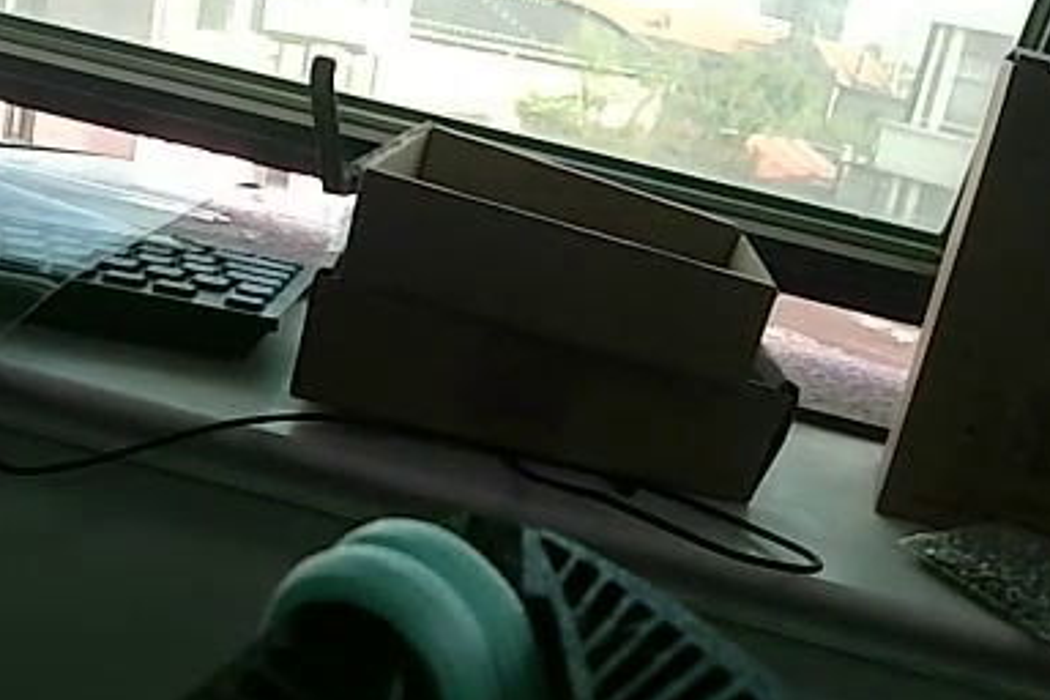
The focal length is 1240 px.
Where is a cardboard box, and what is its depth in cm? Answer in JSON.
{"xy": [493, 233], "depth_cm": 45.9}
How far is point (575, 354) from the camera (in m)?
0.481
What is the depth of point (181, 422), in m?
0.479
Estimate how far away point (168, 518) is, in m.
0.497
